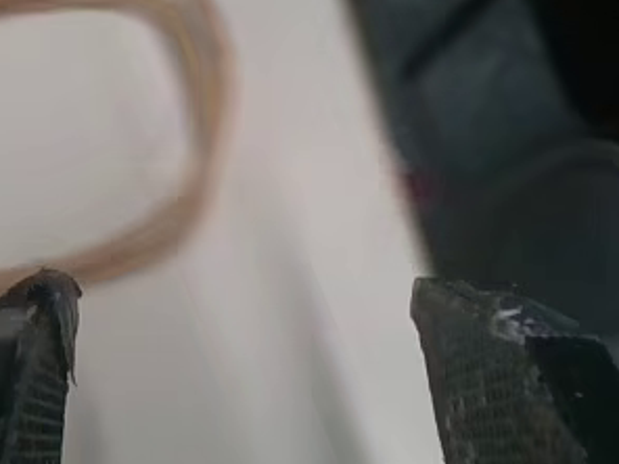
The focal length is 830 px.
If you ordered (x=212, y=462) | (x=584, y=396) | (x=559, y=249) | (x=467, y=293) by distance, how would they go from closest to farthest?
(x=584, y=396), (x=467, y=293), (x=212, y=462), (x=559, y=249)

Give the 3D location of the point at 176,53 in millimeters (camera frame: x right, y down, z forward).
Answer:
(-27, -37, 168)

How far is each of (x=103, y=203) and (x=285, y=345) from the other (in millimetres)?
44

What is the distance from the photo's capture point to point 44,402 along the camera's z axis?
82 millimetres

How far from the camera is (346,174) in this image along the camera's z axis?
0.165 m

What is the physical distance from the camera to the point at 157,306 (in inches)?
5.89

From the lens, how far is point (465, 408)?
0.296ft

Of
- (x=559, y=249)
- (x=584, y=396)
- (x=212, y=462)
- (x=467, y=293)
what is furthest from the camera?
(x=559, y=249)

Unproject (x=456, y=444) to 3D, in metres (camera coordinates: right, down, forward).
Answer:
(0.016, 0.023, 0.092)

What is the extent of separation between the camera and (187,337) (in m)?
0.149

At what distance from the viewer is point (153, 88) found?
0.165 metres

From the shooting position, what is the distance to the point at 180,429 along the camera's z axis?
14.3 cm

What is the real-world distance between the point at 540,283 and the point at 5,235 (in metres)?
0.212

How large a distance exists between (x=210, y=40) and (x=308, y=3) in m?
0.022

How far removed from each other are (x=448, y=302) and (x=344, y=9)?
100 mm

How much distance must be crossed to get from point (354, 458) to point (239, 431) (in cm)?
2.0

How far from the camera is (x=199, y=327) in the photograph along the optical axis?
0.492 ft

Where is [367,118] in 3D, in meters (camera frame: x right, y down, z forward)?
(0.011, -0.023, 0.170)

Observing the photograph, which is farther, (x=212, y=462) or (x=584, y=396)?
(x=212, y=462)

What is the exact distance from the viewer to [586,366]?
0.077 metres

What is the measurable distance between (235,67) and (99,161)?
3.4 cm

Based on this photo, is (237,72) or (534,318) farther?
(237,72)
